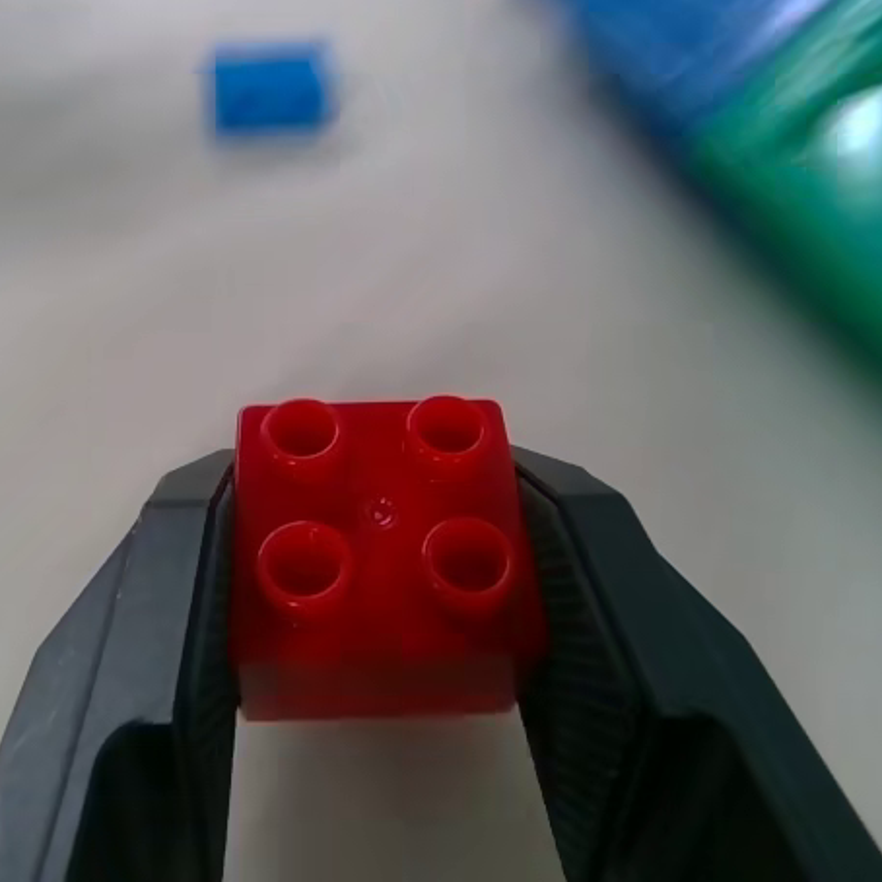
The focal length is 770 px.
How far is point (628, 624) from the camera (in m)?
0.06
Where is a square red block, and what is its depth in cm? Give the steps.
Position in the image: (383, 556)
Endpoints: (383, 403), (388, 718)
Span in the image = √((388 - 383)² + (718 - 403)²) = 315 px
Physical span ≈ 3.4 cm
Distance from the camera = focal length × physical span / span in the image = 770 × 3.4 / 315 = 8.3 cm
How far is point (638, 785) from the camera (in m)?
0.06
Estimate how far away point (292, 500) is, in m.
0.08
